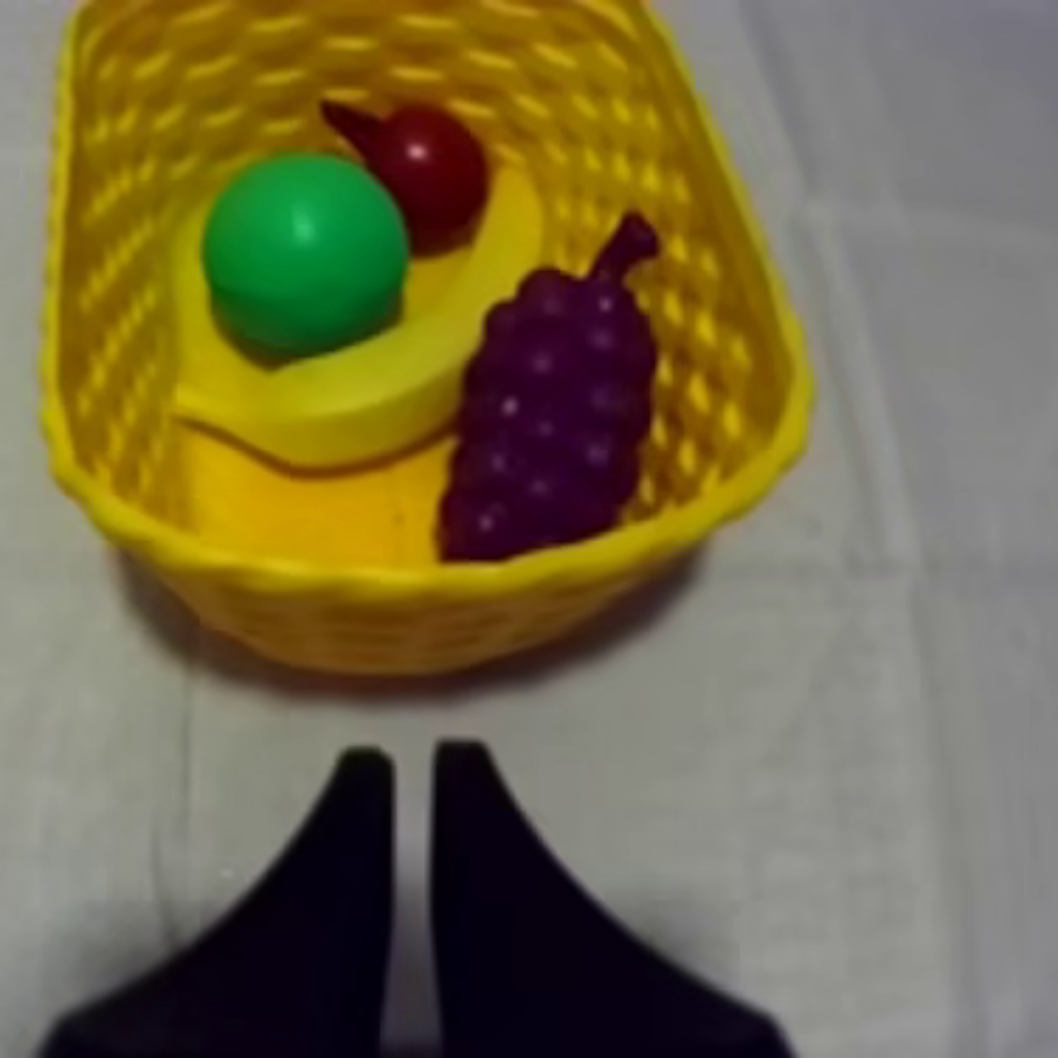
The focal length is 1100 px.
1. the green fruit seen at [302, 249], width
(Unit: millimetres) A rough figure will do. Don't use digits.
Sixty-one millimetres
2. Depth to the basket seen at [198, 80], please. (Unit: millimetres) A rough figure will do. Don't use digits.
Three hundred twenty-seven millimetres
